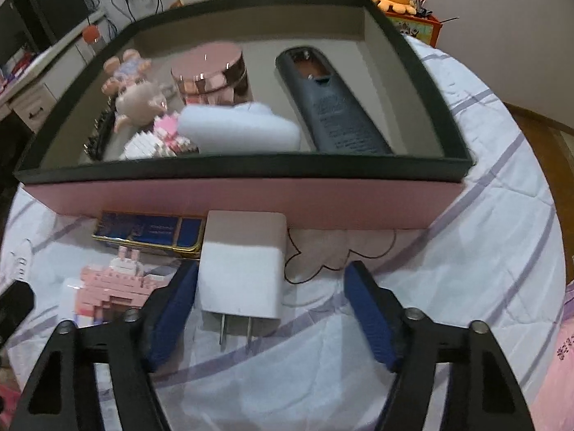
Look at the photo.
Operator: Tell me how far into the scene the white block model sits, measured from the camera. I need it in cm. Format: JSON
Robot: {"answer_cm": 13.5}
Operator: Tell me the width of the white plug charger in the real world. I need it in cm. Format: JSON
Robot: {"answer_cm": 3.9}
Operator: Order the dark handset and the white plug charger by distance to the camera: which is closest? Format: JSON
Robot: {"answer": "white plug charger"}
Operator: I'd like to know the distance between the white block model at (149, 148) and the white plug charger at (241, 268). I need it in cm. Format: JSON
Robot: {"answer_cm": 8.8}
